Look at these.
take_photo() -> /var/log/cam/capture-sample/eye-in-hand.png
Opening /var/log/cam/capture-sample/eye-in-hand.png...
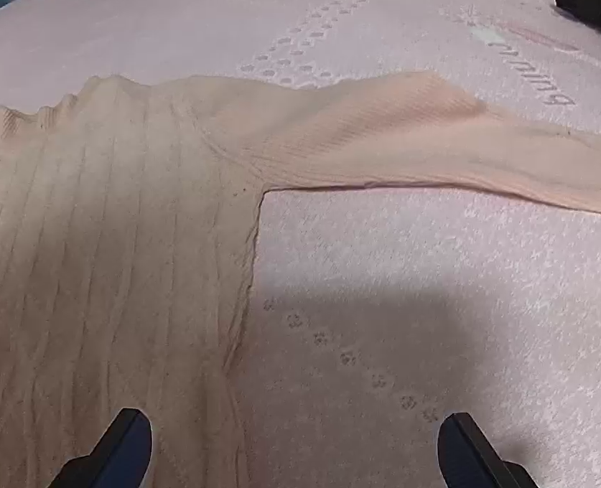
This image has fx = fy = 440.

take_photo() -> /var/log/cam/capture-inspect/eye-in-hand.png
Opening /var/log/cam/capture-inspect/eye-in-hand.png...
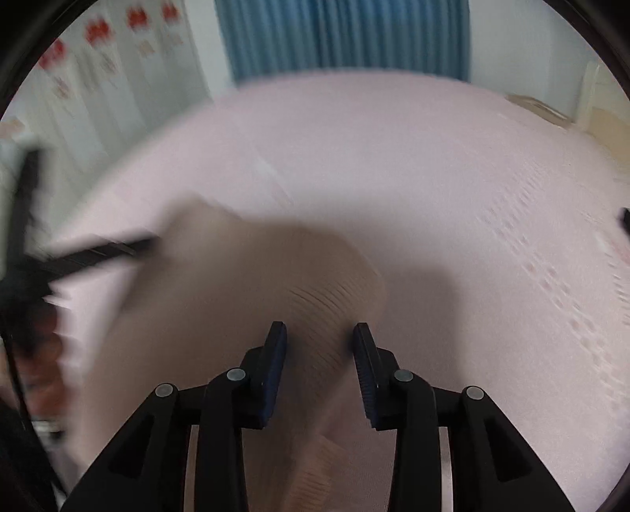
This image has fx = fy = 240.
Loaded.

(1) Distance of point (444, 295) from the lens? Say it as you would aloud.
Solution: Eighteen centimetres
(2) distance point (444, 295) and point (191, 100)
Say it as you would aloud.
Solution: Two hundred thirty-five centimetres
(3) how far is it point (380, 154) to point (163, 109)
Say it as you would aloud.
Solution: One hundred ninety-two centimetres
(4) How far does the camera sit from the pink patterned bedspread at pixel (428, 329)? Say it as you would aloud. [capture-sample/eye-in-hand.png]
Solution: Twenty centimetres
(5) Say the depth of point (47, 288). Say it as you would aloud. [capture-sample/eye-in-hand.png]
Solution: Twenty-three centimetres
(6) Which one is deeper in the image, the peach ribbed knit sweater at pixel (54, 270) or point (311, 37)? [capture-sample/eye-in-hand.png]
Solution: Point (311, 37)
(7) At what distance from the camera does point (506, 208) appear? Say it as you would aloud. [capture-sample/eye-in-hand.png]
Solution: Twenty-four centimetres
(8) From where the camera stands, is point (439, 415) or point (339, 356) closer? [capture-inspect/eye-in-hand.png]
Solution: Point (439, 415)
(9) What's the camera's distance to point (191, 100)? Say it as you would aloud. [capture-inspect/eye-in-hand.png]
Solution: One hundred fifty-three centimetres
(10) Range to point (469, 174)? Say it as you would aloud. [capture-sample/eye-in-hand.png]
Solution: Twenty-six centimetres
